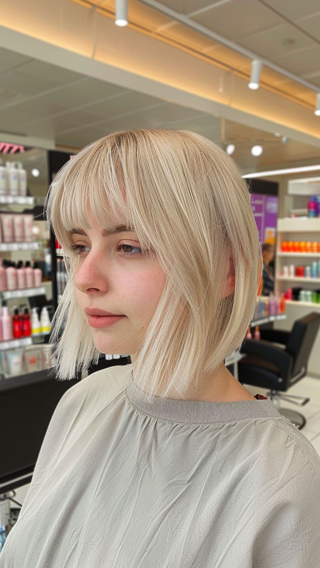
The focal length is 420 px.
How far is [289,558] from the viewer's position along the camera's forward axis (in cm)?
55

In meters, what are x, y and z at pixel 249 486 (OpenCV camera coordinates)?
(0.13, 0.29, 0.59)

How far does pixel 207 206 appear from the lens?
2.02 feet

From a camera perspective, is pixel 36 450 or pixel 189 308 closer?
pixel 189 308

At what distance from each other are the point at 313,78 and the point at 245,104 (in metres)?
0.59

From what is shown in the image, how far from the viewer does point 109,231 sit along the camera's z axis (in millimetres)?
631

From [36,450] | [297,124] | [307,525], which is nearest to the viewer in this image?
[307,525]

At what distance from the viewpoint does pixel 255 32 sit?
2703mm

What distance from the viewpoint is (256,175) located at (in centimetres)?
364

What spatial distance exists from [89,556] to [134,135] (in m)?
0.67

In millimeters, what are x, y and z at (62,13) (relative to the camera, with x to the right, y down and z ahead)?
(-577, -1612, 2473)

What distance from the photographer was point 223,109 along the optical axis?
3.62 meters

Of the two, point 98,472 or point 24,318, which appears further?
point 24,318

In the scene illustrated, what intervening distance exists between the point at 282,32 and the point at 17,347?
8.91 ft

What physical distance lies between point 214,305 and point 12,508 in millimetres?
1016

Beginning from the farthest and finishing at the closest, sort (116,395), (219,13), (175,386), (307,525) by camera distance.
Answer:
(219,13)
(116,395)
(175,386)
(307,525)

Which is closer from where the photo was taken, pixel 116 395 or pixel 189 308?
pixel 189 308

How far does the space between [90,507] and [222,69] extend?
12.0 ft

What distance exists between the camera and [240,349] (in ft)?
10.4

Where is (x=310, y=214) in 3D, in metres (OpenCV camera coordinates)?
(1.54, -0.71, 4.25)

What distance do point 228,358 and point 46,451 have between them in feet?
2.84

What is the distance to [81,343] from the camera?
2.87 feet

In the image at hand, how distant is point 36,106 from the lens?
3.56 m
